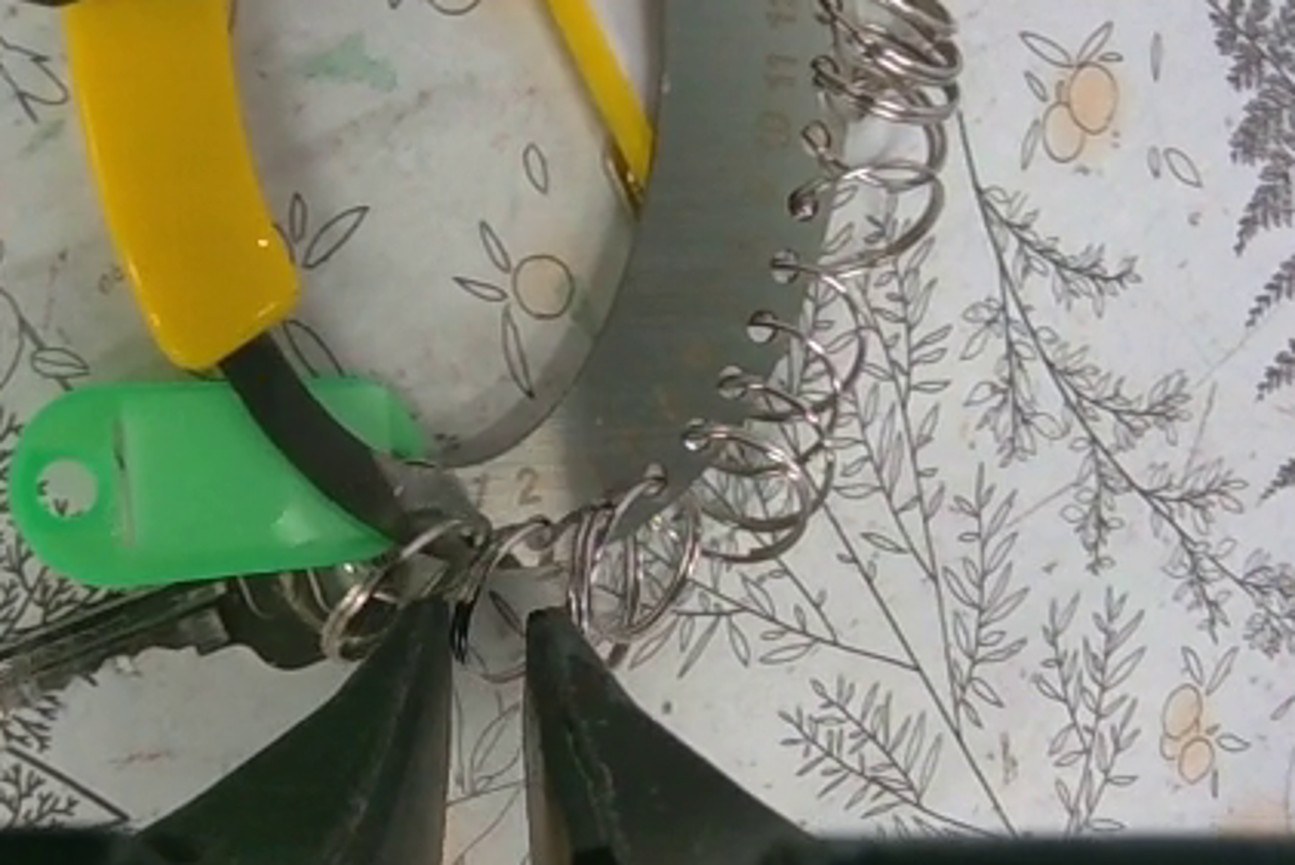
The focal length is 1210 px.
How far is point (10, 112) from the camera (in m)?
0.129
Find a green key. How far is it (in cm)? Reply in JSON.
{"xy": [143, 481], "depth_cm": 12.9}
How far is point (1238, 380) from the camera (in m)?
0.199
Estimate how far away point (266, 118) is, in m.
0.138
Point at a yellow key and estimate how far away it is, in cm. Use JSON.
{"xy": [210, 266], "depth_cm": 13.1}
